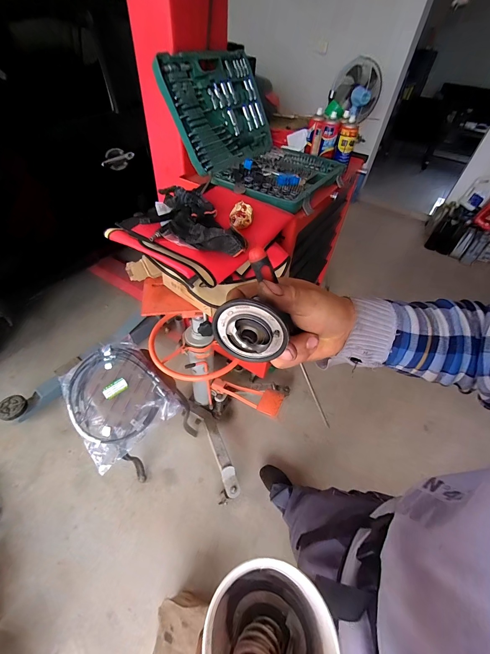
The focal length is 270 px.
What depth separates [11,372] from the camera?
1544 millimetres

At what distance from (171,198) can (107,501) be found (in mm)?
1225

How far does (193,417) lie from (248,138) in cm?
121.9

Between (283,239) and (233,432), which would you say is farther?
(233,432)

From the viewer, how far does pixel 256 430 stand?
4.402ft

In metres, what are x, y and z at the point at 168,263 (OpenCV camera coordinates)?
(-0.172, -0.141, 0.613)

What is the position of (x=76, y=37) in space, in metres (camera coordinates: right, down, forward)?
(-1.077, -1.852, 1.750)

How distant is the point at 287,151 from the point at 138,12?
0.623 meters

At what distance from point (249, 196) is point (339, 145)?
19.81 inches

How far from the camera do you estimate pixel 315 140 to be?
1.099m

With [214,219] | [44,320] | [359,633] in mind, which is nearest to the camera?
[359,633]

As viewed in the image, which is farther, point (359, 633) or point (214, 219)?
point (214, 219)

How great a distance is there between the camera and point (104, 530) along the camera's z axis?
1.095 metres

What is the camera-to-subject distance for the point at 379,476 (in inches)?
52.41

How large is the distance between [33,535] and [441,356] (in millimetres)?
1505

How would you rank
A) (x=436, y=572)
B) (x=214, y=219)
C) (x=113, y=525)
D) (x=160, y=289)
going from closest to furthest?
1. (x=436, y=572)
2. (x=214, y=219)
3. (x=160, y=289)
4. (x=113, y=525)

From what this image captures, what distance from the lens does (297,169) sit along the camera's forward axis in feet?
3.249

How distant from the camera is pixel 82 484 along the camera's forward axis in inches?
46.62

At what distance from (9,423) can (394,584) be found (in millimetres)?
1681

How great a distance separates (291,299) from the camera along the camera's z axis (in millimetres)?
213

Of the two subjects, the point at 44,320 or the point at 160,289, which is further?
the point at 44,320

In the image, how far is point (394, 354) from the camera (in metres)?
0.306

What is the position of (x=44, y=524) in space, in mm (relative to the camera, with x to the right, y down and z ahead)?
(-798, 784, 1085)
